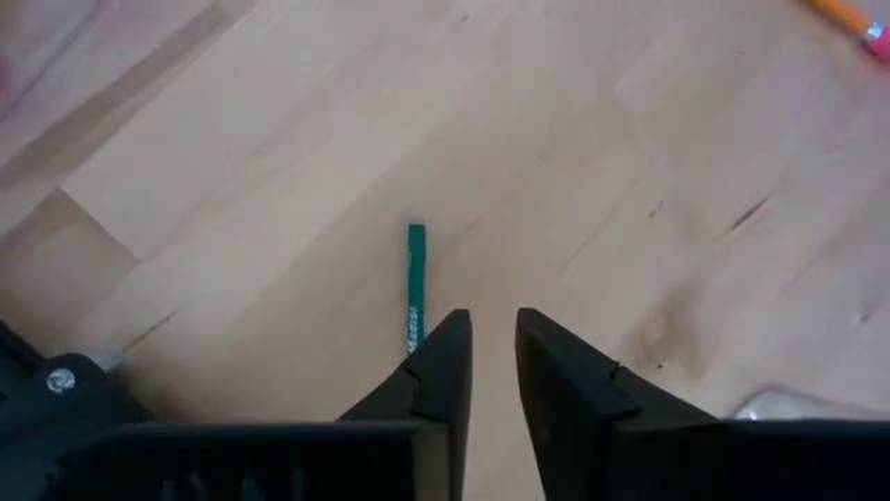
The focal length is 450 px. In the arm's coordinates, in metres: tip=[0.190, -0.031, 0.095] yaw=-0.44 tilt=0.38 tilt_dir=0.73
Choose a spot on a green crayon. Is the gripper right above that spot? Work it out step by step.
Green crayon: pixel (415, 284)
Where the gripper would land: (435, 295)
Offset right in the picture ≈ -0.011 m
Offset up in the picture ≈ 0.006 m
Picture right, in the arm's axes = (cos(yaw), sin(yaw)) = (cos(-0.44), sin(-0.44)) = (0.905, -0.426)
Picture up, in the arm's axes = (-sin(yaw), cos(yaw)) = (0.426, 0.905)
Move = offset right · picture right + offset up · picture up = -0.011 · (0.905, -0.426) + 0.006 · (0.426, 0.905) = (-0.007, 0.010) m
Target = tip + move = (0.190, -0.031) + (-0.007, 0.010) = (0.183, -0.021) m
Length of the move = √((-0.007)² + 0.010²) = 0.012 m
Lined up (within 0.02 m)? 0.012 < 0.02, so yes
